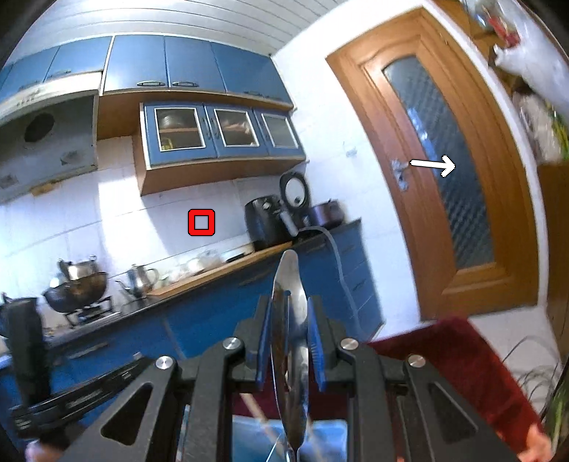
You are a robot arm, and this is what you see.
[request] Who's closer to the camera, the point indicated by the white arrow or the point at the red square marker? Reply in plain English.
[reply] I'd say the point indicated by the white arrow.
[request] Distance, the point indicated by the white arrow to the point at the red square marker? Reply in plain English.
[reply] I get 146.0cm.
